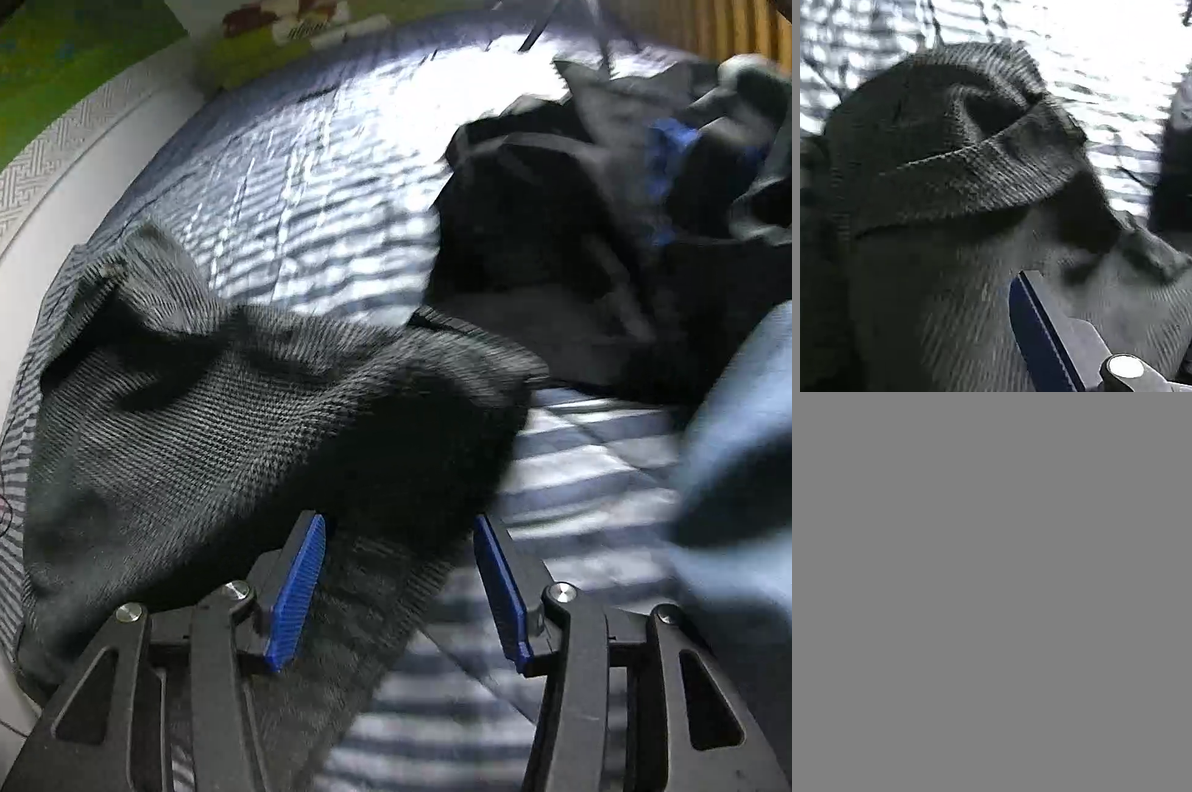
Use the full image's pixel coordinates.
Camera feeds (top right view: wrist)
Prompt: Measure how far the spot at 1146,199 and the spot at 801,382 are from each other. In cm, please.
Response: 29.5 cm

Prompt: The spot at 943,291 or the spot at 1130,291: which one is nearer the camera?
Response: the spot at 943,291

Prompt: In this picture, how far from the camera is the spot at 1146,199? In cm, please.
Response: 37.2 cm

